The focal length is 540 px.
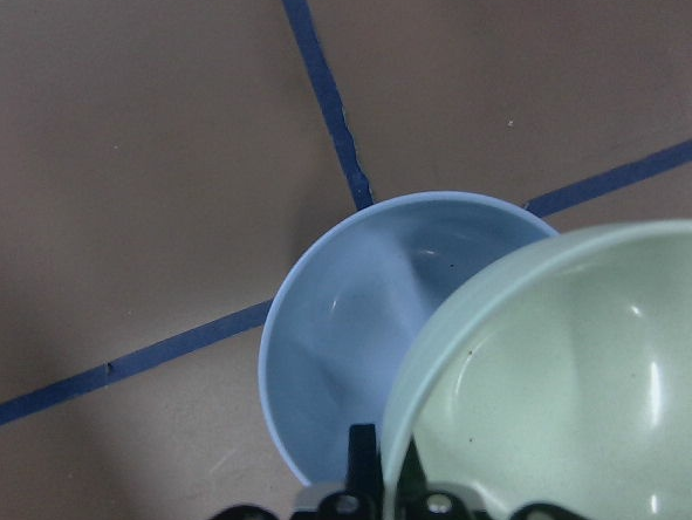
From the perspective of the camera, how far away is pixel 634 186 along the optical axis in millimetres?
258

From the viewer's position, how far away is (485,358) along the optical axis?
0.164 metres

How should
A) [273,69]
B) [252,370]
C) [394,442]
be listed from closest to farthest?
[394,442], [273,69], [252,370]

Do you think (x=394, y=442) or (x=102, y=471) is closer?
(x=394, y=442)

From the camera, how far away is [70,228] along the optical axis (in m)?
0.244

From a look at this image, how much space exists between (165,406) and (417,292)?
13.2cm

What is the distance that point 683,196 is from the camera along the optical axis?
260 millimetres

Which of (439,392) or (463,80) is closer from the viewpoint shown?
(439,392)

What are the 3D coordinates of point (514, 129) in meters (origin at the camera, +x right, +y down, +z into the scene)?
(0.077, -0.060, 0.250)

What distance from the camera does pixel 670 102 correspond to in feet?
0.831

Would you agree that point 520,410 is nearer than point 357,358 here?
Yes

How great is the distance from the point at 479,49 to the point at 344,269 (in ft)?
0.377

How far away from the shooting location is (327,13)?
0.237m

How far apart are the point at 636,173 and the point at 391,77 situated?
124 mm

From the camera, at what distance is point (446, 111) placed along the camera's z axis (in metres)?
0.247

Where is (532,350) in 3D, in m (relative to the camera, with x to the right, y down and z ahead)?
(0.055, 0.027, 0.162)

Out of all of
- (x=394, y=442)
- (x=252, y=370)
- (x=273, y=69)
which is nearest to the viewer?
(x=394, y=442)

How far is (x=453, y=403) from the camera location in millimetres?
168

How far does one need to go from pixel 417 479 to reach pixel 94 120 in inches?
7.99

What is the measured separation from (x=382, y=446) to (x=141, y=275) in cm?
15.5

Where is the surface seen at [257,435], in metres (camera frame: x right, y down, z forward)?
(-0.043, 0.086, 0.265)

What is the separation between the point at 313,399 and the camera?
23.5 cm

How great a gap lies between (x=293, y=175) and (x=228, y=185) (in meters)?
0.029
